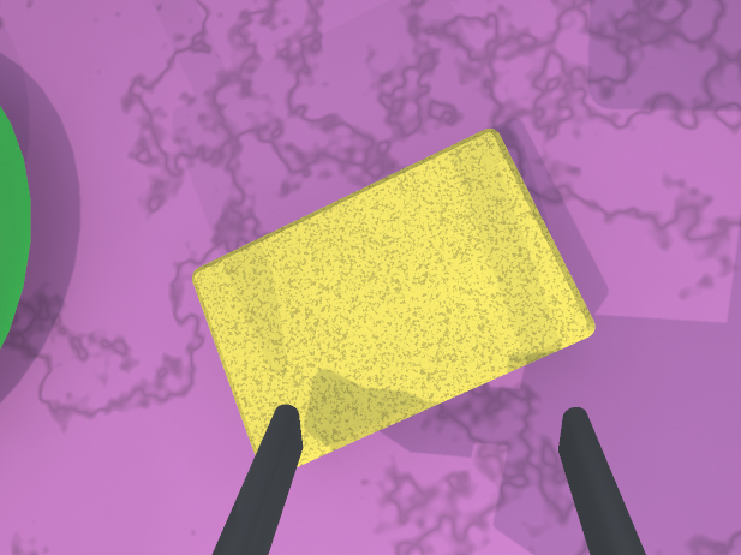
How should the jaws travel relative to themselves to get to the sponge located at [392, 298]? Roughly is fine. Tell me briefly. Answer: Approximately 10 millimeters left, 22 millimeters up and 25 millimeters forward.
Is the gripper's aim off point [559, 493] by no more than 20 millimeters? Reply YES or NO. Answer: NO
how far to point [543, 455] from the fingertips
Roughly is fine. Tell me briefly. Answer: I estimate 45 millimeters.
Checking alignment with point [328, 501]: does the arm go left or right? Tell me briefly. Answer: My answer: left.
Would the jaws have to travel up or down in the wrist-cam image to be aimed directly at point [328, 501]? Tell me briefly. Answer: Direction: down.
